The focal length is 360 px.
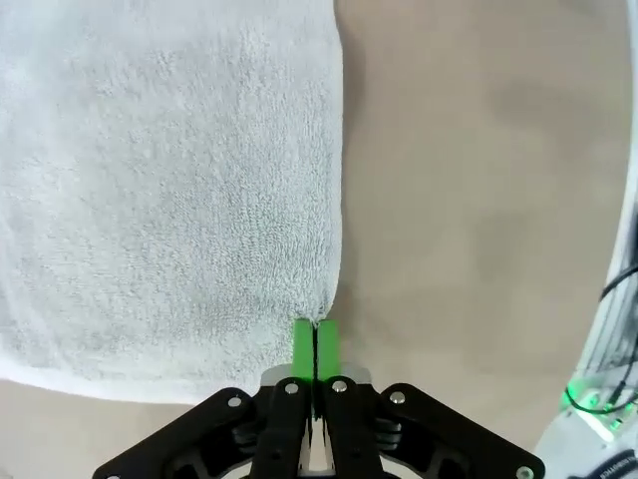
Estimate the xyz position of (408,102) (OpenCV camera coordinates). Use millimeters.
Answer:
(37, -59, 139)

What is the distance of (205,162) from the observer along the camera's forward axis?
0.14m

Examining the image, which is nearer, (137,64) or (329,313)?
(137,64)

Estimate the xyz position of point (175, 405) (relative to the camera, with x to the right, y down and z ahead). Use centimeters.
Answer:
(-8.0, 9.0, 17.9)

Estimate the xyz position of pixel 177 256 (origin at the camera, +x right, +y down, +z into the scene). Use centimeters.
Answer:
(-6.3, 0.5, 15.4)

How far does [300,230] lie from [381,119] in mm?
57

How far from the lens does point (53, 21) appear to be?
114mm

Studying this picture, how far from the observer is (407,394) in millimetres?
102

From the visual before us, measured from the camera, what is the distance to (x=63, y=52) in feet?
0.39

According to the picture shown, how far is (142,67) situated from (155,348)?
0.440 feet

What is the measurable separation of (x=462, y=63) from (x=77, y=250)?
19.7cm

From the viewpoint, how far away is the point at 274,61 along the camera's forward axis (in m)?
0.13

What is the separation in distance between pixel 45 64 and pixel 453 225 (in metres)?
0.21

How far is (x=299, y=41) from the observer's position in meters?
0.13

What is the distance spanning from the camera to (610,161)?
15.0 centimetres

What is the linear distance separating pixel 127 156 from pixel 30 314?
116mm

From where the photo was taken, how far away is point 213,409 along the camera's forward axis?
0.316ft

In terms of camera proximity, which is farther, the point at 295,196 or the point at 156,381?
the point at 156,381

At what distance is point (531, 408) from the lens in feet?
0.65

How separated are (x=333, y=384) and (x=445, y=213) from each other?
9.1 centimetres
